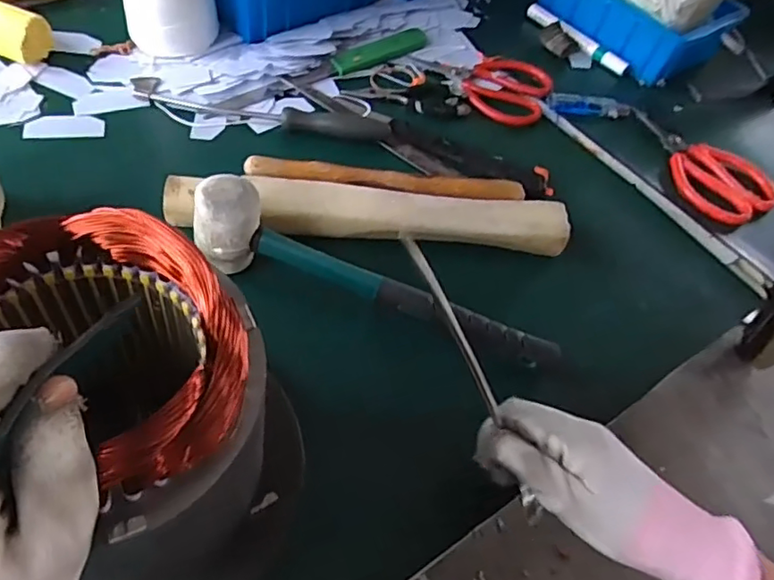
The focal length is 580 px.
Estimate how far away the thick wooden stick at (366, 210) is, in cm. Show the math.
Edge pixels: (163, 197), (572, 228)
Actual size ≈ 34.5 cm
Size in pixels = sqrt((572 - 163)^2 + (228 - 197)^2) = 410 px
Depth = focal length * actual size / size in pixels = 580 * 34.5 / 410 = 48.8 cm
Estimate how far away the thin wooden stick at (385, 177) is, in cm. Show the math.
Edge pixels: (244, 165), (526, 193)
Actual size ≈ 25.4 cm
Size in pixels = sqrt((526 - 244)^2 + (193 - 165)^2) = 283 px
Depth = focal length * actual size / size in pixels = 580 * 25.4 / 283 = 52.1 cm
